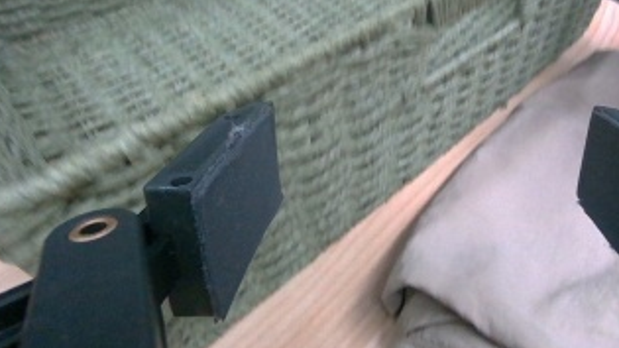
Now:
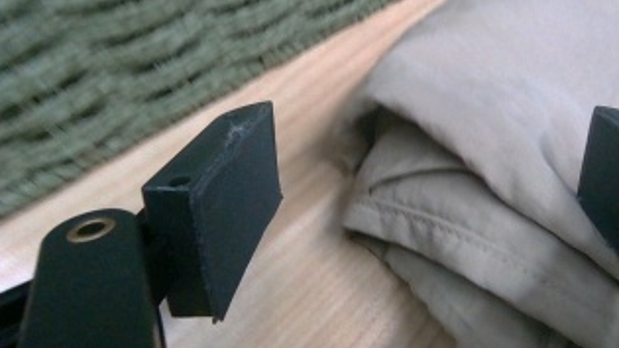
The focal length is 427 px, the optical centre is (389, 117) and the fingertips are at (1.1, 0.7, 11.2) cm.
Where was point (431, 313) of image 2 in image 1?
out of view
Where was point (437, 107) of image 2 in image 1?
[443, 282]
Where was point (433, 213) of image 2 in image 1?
out of view
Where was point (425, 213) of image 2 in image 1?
out of view
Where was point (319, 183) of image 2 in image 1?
[371, 325]
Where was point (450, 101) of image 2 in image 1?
[450, 273]
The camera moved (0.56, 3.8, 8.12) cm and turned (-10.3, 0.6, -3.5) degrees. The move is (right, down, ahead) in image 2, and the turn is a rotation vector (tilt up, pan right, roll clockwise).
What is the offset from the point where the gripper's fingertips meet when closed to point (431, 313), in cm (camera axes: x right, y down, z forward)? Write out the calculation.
In image 1: out of view, so can't triangulate
Depth by eye ≈ 10.1 cm
Right of the camera = (x - centre x) · depth / focal length = (431 - 389) · 10.1 / 427 = 1.0 cm
Down from the camera = (y - centre y) · depth / focal length = (313 - 117) · 10.1 / 427 = 4.6 cm
Offset = (right, down, depth) - fingertips = (1.0, 4.6, 10.1) - (1.1, 0.7, 11.2) = (-0.1, 3.9, -1.1) cm
Between the fingers? no
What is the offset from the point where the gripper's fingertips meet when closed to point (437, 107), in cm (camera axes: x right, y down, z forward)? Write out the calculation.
In image 1: (443, 282)
Lens distortion: small
Corrected for the turn = (443, 282) rotated by (10.3, -0.6, 3.5) degrees = (428, 201)
Parallax in y = 201 - 107 = 94 px
Pixels from centre = 201 - 117 = 84 px
Depth = (focal length · move down - pixels from centre · move ahead) / parallax = (427 · 3.8 - 84 · 8.12) / 94 = (1622.6 - 682.08) / 94 = 940.52 / 94 = 10.0 cm
Right of the camera = (x - centre x) · depth / focal length = (437 - 389) · 10.0 / 427 = 1.1 cm
Down from the camera = (y - centre y) · depth / focal length = (107 - 117) · 10.0 / 427 = -0.2 cm
Offset = (right, down, depth) - fingertips = (1.1, -0.2, 10.0) - (1.1, 0.7, 11.2) = (0.0, -0.9, -1.2) cm
Between the fingers? maybe
